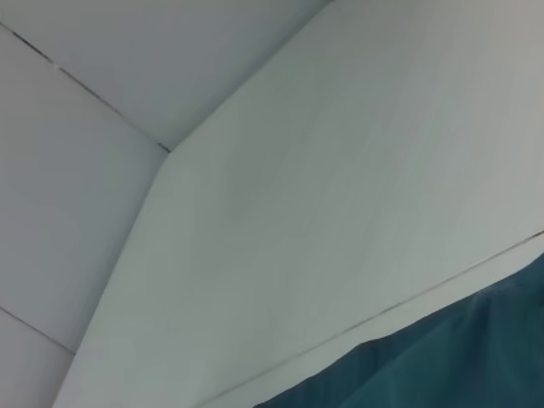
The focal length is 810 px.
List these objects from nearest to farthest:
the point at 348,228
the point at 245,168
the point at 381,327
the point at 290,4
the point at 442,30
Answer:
1. the point at 381,327
2. the point at 348,228
3. the point at 442,30
4. the point at 245,168
5. the point at 290,4

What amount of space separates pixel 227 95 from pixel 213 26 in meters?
0.118

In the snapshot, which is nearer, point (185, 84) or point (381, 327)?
point (381, 327)

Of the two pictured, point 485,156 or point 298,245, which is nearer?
point 485,156

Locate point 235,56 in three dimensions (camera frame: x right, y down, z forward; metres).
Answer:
(-0.053, -0.210, 1.182)

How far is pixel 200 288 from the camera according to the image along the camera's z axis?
2.695ft

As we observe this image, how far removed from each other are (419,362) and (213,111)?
2.843ft

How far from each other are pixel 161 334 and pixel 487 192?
42.9 cm

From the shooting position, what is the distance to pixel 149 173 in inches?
51.06

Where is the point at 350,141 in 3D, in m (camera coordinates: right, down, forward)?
(0.070, -0.056, 0.743)

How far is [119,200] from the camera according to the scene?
123.7cm

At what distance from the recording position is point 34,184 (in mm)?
1152

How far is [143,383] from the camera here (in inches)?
30.81

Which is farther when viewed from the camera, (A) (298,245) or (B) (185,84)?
(B) (185,84)

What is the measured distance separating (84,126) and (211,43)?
240mm

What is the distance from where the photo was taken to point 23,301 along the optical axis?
106.9 centimetres

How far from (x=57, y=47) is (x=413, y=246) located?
0.842 metres

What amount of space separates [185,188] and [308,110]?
0.285 metres

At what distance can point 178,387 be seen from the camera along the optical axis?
2.322ft

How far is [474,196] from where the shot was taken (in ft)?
1.694

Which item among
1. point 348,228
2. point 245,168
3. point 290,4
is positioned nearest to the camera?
point 348,228

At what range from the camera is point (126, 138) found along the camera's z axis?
1.292 meters

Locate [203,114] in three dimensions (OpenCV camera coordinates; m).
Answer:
(-0.106, -0.138, 1.268)
